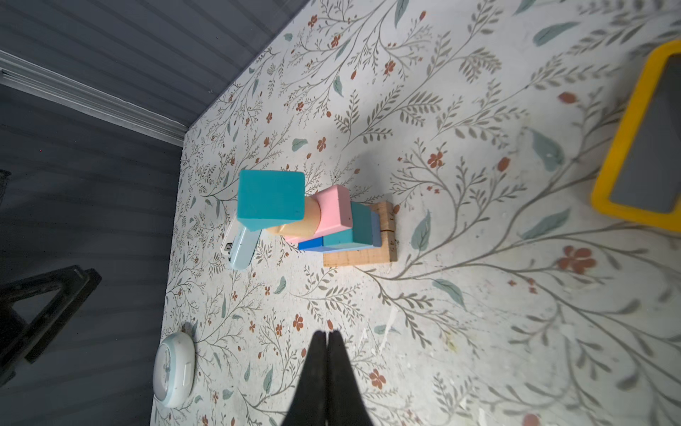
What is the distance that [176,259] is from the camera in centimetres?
55.2

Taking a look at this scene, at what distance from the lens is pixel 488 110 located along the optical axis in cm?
18.3

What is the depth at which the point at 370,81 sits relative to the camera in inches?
10.41

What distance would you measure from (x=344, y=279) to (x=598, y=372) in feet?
0.569

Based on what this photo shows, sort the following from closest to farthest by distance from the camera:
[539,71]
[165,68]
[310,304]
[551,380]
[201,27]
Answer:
1. [551,380]
2. [539,71]
3. [310,304]
4. [201,27]
5. [165,68]

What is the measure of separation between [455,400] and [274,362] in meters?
0.203

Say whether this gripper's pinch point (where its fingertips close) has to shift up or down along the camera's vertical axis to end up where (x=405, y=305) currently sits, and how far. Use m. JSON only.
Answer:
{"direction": "down", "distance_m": 0.026}

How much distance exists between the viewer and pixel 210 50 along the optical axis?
489 mm

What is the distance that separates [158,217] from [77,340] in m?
0.287

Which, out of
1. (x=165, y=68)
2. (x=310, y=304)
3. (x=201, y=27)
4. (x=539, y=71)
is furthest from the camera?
(x=165, y=68)

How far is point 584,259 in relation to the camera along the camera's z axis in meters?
0.137

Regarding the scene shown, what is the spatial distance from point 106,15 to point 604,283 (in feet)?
2.313

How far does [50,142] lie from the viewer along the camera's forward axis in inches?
20.44

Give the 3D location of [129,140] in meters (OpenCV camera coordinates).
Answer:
(-0.527, -0.168, 0.632)

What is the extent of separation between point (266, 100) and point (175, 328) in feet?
1.519

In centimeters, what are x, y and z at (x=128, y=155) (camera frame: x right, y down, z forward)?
(-52.1, -12.9, 62.2)

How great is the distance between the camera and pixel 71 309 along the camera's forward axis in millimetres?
233

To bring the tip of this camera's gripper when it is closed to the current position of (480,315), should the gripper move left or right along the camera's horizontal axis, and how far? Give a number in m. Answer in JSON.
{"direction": "right", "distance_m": 0.106}

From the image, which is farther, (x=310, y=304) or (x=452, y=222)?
(x=310, y=304)

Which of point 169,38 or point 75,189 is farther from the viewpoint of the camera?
point 75,189

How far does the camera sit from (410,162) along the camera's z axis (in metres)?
0.217

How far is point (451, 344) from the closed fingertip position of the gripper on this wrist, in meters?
0.127

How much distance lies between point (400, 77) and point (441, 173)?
0.351ft

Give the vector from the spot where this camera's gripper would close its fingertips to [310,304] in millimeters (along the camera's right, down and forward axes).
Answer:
(-19, 50, 173)

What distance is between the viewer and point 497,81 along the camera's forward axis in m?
0.182

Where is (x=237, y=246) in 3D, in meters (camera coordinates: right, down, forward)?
(-0.128, 0.051, 0.335)

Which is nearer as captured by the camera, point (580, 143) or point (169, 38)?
point (580, 143)
